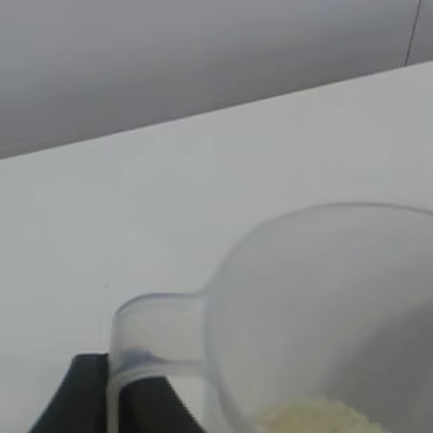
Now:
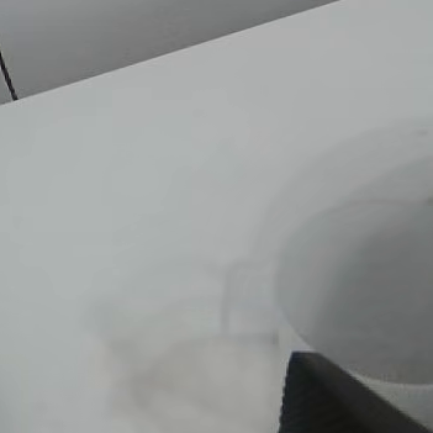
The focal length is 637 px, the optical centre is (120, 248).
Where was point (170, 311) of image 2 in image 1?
out of view
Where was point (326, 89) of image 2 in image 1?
[302, 194]
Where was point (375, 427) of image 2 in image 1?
on the gripper
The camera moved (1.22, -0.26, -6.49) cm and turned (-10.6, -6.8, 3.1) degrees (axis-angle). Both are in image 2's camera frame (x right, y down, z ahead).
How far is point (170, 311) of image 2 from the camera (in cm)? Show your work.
Same point in image 1: out of view, so can't triangulate
Estimated depth ≈ 31.2 cm
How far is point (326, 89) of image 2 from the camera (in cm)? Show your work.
Same point in image 1: (302, 194)
Lens distortion: small
Without the rotation = (302, 194) rotated by (10.6, 6.8, -3.1) degrees = (389, 54)
Disparity in x = 389 − 326 = 63 px
Pixels from centre = 389 − 120 = 269 px
Depth = (focal length × move right − pixels from centre × move ahead) / disparity = (637 × 1.22 − 269 × (-6.49)) / 63 = (777.14 − (-1745.81)) / 63 = 2522.95 / 63 = 40.0 cm
